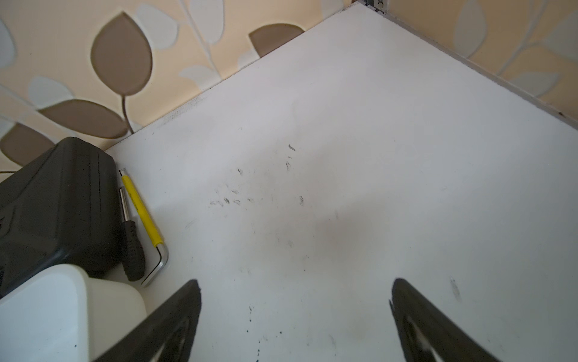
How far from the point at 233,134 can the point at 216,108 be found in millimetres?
71

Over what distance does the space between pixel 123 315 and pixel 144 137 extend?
27.0cm

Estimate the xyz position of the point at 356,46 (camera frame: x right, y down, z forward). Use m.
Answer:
(0.097, -0.187, 0.311)

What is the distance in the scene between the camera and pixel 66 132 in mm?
333

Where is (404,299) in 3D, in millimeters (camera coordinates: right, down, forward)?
(49, 50, 90)

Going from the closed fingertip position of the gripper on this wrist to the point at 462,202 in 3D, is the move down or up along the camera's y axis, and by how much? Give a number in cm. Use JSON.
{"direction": "up", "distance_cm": 3.0}

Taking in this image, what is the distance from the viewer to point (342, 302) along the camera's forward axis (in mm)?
166

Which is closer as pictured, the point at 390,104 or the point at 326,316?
the point at 326,316

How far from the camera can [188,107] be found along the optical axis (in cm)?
34.9

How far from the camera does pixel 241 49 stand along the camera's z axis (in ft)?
1.179

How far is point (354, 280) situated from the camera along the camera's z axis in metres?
0.171

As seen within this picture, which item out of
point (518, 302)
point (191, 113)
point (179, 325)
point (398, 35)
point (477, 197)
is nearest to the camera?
point (179, 325)

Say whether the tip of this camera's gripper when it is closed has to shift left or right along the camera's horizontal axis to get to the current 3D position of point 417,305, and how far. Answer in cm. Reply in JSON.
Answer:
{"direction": "right", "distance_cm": 4.8}

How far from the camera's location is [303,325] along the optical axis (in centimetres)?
16.5

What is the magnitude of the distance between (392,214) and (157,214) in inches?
10.78

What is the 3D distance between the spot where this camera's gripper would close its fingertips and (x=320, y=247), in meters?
0.098

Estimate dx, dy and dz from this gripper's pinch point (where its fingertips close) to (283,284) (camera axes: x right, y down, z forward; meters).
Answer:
(-0.010, 0.039, 0.088)

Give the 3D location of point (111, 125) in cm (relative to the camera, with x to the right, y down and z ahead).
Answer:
(-32.2, -8.5, 35.6)

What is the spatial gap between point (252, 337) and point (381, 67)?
326 mm

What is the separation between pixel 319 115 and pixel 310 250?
159 mm

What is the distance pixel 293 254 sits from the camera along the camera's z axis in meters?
0.193

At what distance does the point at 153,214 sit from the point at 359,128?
10.94 inches

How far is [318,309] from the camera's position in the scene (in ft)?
0.550

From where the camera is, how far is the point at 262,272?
0.193 metres

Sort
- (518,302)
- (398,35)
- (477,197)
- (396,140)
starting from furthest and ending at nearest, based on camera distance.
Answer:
1. (398,35)
2. (396,140)
3. (477,197)
4. (518,302)

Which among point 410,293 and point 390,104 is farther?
point 390,104

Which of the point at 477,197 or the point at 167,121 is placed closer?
the point at 477,197
